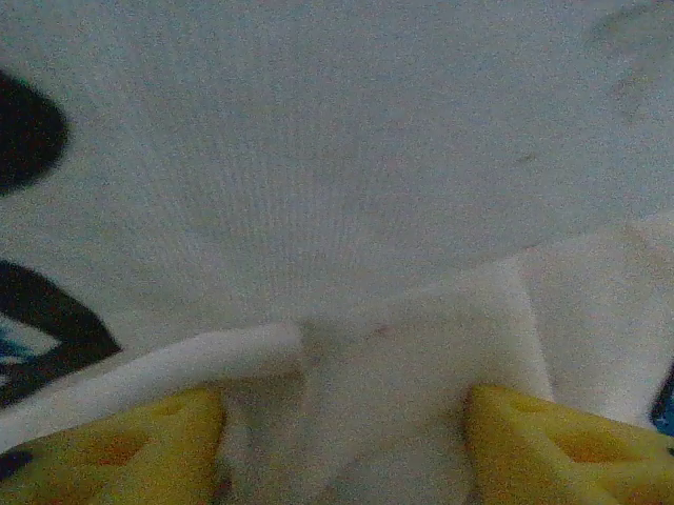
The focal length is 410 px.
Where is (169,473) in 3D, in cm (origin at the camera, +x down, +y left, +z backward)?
(3.6, 2.8, -6.7)

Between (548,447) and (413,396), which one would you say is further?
(413,396)

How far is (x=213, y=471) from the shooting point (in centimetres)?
8.8

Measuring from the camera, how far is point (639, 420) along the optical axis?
9.1 cm

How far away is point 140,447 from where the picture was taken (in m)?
0.066

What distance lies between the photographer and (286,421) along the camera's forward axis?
0.091m

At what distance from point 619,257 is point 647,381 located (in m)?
0.030

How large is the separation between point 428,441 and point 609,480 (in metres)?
0.039

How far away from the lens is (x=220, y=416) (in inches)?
3.63

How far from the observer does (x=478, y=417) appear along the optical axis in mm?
87

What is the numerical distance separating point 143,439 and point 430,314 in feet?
0.207

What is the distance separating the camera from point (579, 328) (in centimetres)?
9.8

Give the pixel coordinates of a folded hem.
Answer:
(253,349)

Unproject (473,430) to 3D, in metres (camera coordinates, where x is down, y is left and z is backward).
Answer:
(0.038, -0.030, -0.090)

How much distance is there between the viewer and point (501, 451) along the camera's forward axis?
0.248ft

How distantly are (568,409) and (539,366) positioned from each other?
0.052ft

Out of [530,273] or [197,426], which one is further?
[530,273]

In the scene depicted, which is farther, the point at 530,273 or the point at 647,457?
the point at 530,273

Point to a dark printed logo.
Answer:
(48, 317)
